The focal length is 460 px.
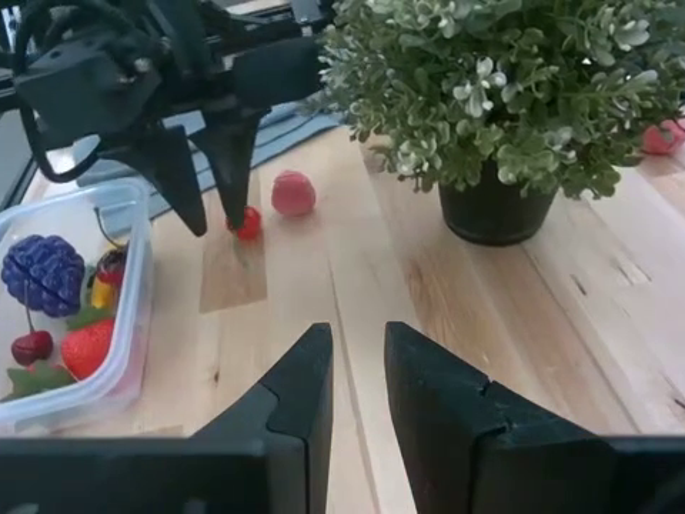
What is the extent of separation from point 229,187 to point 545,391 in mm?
204

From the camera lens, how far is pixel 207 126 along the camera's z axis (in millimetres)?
254

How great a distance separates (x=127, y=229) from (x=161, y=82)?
152 mm

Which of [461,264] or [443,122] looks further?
[461,264]

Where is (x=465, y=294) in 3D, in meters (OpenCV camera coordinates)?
(0.072, 0.022, 0.279)

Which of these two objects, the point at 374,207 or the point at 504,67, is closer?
the point at 504,67

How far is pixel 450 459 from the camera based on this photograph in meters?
0.07

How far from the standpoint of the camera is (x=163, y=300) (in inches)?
12.17

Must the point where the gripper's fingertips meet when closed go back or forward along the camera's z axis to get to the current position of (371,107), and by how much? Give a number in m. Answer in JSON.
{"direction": "forward", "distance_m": 0.090}

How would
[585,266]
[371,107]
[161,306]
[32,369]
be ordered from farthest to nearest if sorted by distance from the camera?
[161,306], [585,266], [32,369], [371,107]

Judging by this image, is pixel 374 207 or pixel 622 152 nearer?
pixel 622 152

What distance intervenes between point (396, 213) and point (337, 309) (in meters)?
0.09

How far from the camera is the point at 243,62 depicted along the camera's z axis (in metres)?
0.23

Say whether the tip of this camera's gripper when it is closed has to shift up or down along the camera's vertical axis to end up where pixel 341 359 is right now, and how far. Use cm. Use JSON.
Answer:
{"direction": "down", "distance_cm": 3.8}

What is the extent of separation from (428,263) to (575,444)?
10.27 inches

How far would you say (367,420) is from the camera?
23.4cm

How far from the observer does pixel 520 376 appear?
240 mm

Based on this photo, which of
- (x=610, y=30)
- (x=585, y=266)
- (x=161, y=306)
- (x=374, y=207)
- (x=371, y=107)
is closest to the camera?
(x=610, y=30)

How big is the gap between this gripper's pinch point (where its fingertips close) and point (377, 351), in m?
0.16

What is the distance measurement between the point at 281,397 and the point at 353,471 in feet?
0.56

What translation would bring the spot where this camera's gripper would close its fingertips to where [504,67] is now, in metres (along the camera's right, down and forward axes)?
(0.057, -0.090, 0.068)

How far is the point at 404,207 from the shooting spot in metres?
0.34

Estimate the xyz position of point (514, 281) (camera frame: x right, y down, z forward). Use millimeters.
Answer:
(101, 15, 280)

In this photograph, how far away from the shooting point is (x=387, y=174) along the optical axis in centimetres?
36.7

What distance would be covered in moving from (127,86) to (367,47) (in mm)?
105

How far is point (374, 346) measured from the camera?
263 mm

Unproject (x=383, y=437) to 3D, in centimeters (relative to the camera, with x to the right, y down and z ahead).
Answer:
(2.0, 8.8, 22.8)
